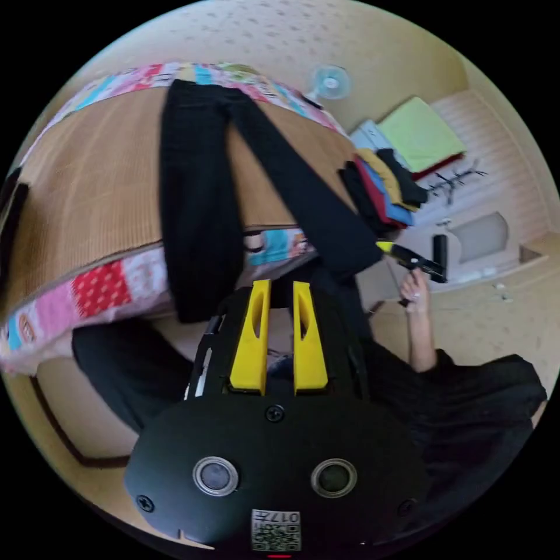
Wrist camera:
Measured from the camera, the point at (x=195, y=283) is 0.258m away.
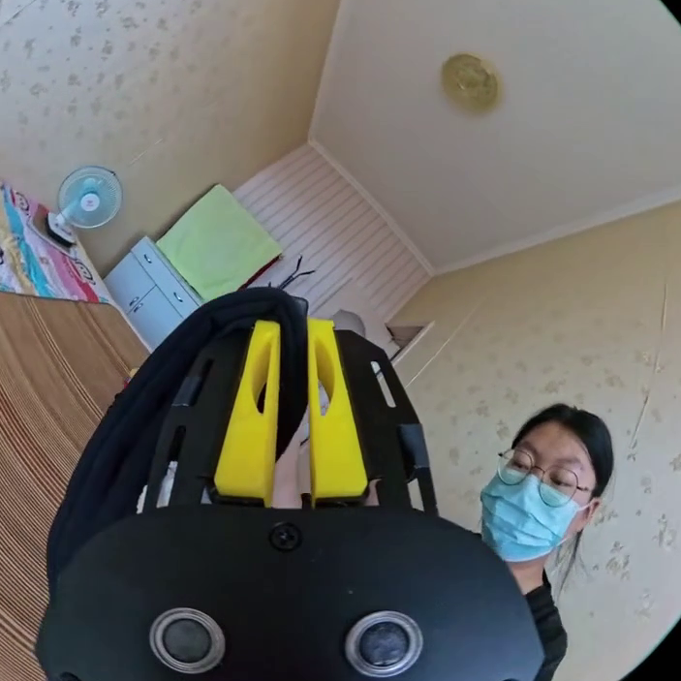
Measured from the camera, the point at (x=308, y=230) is 2.611m away.
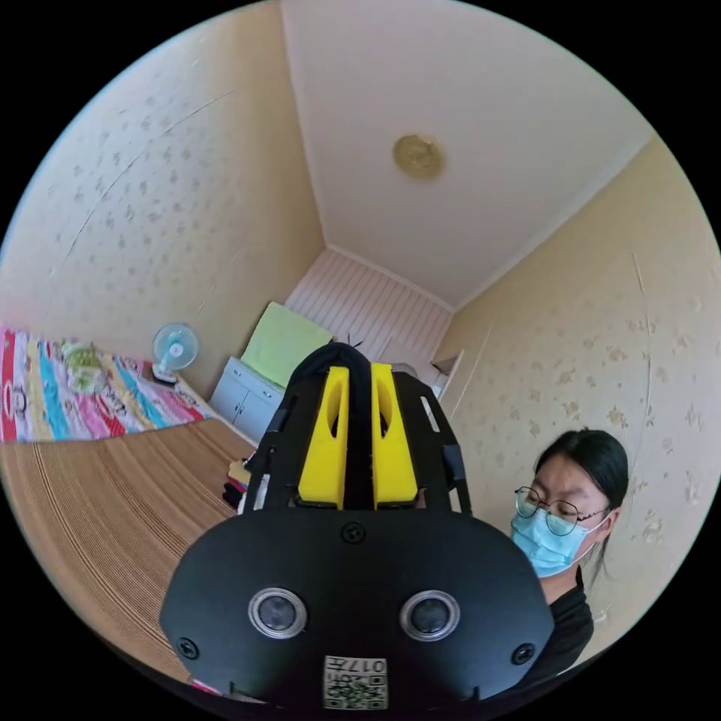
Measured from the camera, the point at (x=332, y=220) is 2.321m away.
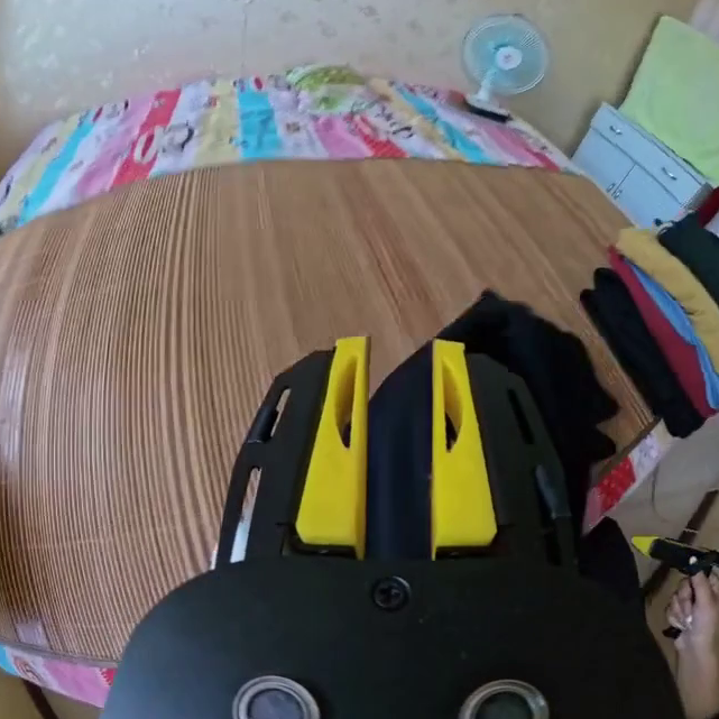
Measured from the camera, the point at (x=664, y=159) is 0.927m away.
